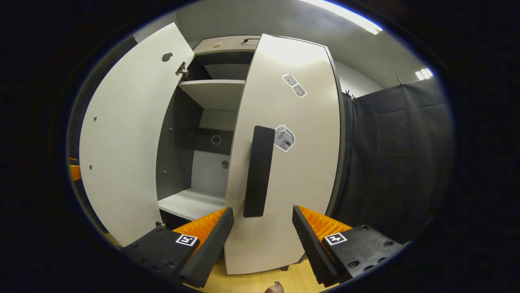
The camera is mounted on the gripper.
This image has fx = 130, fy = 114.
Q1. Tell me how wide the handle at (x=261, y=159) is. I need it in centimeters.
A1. roughly 2.8 centimeters

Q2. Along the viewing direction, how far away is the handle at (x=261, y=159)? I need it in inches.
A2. roughly 6.5 inches

